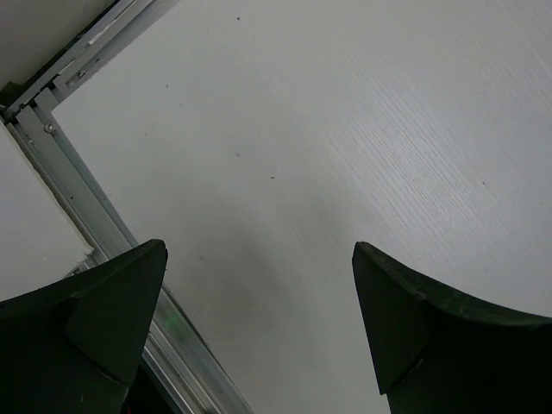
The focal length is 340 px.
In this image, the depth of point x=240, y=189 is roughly 12.5 in.
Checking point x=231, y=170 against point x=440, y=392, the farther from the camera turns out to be point x=231, y=170.
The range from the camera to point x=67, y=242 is 13.3 in.
